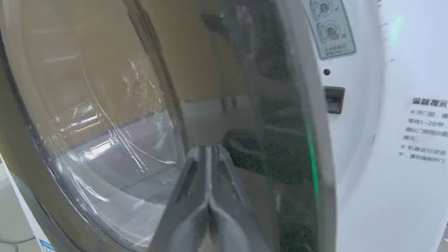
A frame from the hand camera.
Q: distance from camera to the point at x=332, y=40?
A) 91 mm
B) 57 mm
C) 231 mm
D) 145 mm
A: C
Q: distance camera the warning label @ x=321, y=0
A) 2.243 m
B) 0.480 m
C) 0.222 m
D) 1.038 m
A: C
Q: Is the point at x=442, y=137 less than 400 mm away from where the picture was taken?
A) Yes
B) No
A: A
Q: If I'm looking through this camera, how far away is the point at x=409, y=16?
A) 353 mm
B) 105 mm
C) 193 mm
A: C
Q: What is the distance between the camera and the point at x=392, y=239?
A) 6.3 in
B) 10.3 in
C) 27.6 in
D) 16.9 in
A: B
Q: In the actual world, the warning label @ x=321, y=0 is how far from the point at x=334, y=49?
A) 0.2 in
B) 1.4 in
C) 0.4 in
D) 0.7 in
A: B
